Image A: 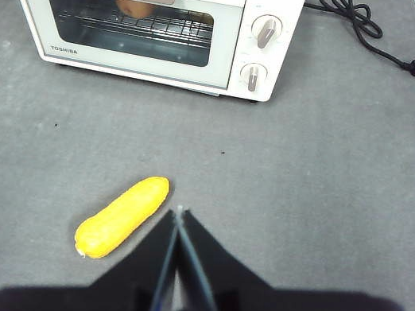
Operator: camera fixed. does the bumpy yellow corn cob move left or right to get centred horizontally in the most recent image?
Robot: right
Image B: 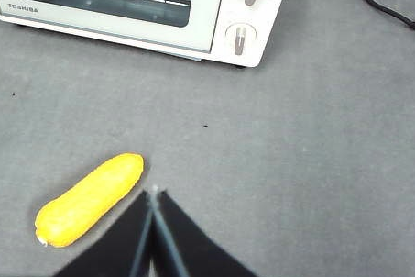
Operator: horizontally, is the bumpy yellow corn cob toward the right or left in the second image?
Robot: left
